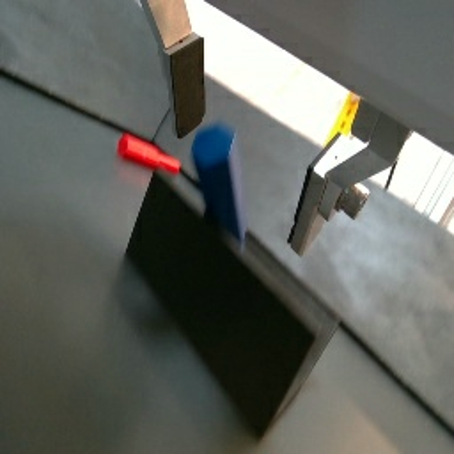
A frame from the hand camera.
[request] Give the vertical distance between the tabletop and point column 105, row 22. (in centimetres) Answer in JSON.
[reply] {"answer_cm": 10.4}
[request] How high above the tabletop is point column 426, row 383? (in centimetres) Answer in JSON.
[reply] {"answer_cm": 1.5}
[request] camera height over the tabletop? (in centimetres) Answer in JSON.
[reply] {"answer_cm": 8.4}
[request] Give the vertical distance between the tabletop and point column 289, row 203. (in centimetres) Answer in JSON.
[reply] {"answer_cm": 6.0}
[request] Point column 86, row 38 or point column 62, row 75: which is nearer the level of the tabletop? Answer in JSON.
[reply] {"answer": "point column 62, row 75"}
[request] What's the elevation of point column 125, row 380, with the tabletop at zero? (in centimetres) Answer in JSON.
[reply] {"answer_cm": 0.0}
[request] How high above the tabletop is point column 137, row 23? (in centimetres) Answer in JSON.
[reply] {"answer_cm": 13.2}
